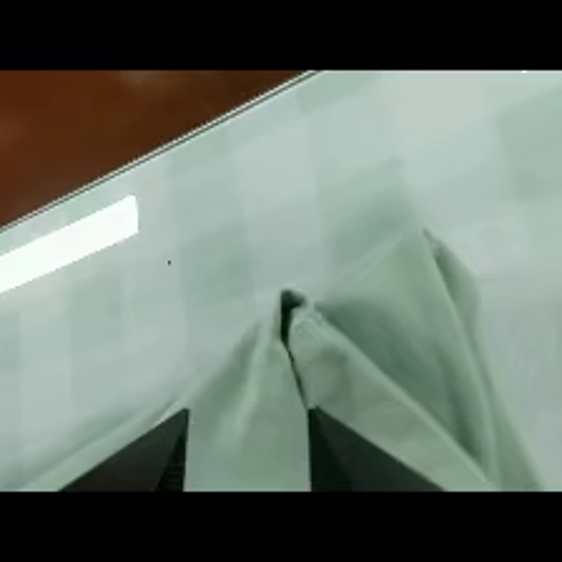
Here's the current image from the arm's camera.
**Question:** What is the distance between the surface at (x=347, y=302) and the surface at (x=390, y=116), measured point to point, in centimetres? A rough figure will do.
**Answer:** Close to 8 centimetres.

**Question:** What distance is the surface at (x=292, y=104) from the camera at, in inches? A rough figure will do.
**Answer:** I'd say 11 inches.

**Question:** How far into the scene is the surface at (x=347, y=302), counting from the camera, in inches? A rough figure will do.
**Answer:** It's about 10 inches away.

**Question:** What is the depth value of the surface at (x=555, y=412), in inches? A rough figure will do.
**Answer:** Around 8 inches.

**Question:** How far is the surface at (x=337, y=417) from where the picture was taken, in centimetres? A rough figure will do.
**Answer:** I'd say 24 centimetres.

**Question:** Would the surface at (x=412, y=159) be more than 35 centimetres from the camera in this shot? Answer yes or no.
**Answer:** No

